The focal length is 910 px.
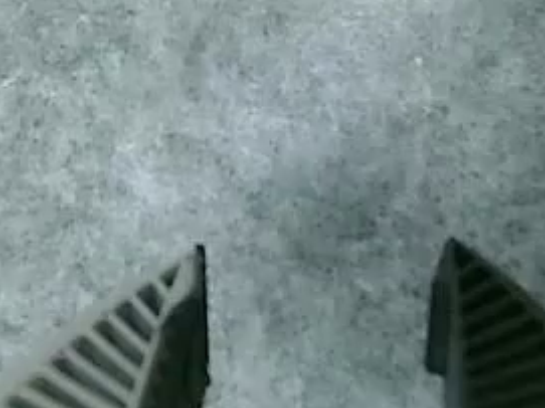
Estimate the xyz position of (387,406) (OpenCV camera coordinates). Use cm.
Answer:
(2.0, 3.5, 16.1)

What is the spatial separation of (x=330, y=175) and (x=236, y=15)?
0.033 meters

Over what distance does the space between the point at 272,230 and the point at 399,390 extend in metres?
0.035

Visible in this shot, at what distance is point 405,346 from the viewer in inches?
6.32

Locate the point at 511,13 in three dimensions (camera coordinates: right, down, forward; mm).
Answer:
(41, -32, 153)

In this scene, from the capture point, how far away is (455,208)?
158 millimetres

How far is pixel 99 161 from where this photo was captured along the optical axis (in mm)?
161

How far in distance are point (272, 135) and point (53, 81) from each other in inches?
1.60

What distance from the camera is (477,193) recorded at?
0.518 feet

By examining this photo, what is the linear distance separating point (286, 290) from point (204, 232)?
0.058 ft

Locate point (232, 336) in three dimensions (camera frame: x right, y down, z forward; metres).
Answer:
(-0.007, 0.023, 0.162)

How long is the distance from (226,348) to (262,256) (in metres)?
0.017

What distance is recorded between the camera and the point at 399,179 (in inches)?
6.26

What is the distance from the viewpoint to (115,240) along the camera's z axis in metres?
0.161

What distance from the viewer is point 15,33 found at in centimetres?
16.2

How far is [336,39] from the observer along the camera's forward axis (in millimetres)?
156

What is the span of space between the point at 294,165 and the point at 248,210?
1.1 centimetres

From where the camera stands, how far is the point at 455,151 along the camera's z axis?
0.158m
